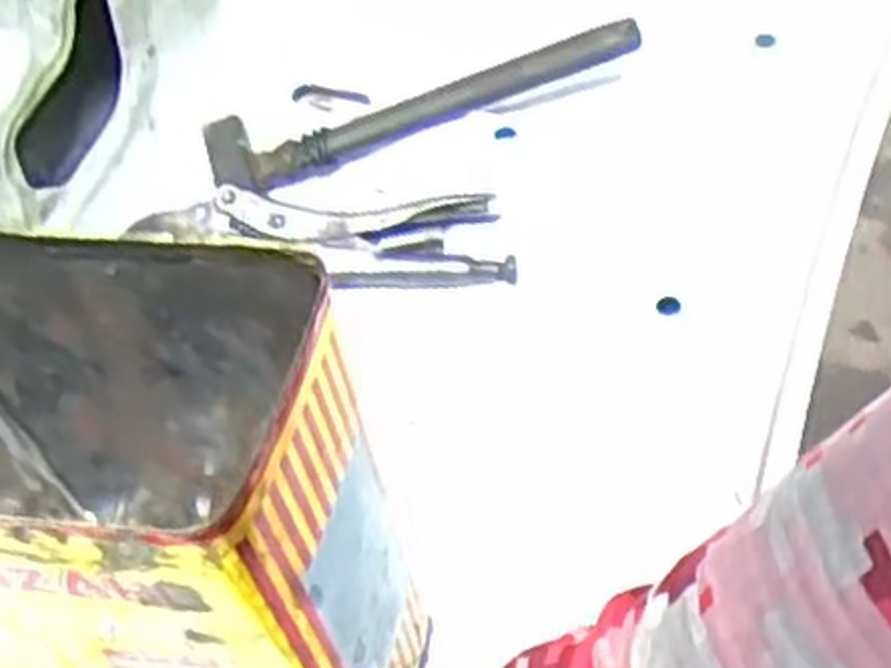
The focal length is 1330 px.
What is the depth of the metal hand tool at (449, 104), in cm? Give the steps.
Opposite edges: (206, 156), (638, 50)
Physical span parallel to the image plane ≈ 25.5 cm
Span in pixels = √((638 - 206)² + (156 - 50)²) = 445 px
Depth = focal length · physical span / span in pixels = 1330 · 25.5 / 445 = 76.2 cm
